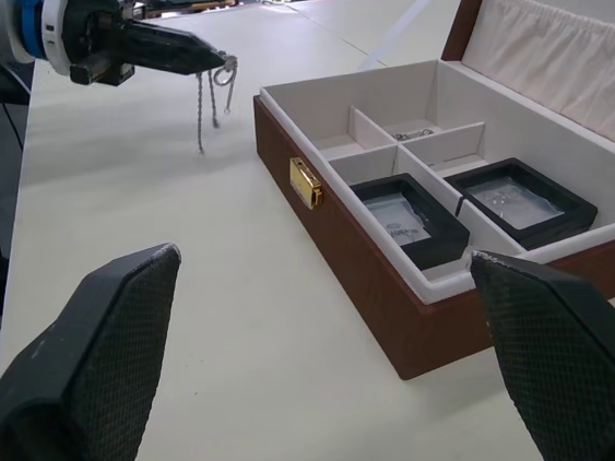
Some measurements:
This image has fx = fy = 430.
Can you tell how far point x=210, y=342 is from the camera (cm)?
21.3

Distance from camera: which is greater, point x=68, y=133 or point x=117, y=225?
point x=68, y=133

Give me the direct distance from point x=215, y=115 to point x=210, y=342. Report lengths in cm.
25.7

